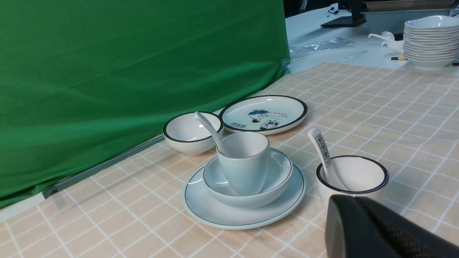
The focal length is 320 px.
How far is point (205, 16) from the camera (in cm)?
72.8
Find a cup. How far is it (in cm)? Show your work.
Location: (246, 144)
Edges: (219, 163), (268, 163)
Size in the image = 268 - 219 = 49 px
True size ~ 6.6 cm
Distance from the camera = focal length * true size / size in the image = 320 * 6.6 / 49 = 43.1 cm
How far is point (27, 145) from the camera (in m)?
0.56
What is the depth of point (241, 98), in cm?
84.6
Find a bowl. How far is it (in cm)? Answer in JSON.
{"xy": [362, 174], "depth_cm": 39.7}
